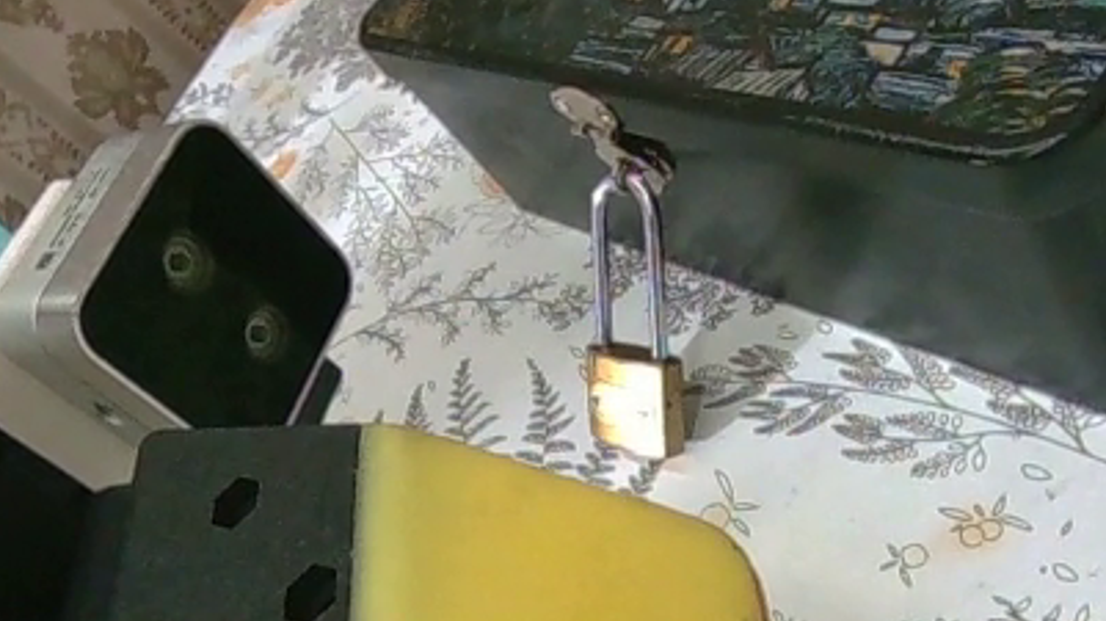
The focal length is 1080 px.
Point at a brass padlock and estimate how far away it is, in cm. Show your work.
Position in the image: (635, 379)
Edge pixels: (622, 164), (640, 456)
Span in pixels = sqrt((640 - 622)^2 + (456 - 164)^2) = 293 px
Real span ≈ 7.6 cm
Distance = focal length * real span / span in pixels = 1080 * 7.6 / 293 = 28.0 cm
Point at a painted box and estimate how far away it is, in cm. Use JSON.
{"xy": [1002, 42], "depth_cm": 17.7}
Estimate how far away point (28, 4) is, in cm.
68.1
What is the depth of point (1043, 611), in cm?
21.2
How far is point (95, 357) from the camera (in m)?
0.144
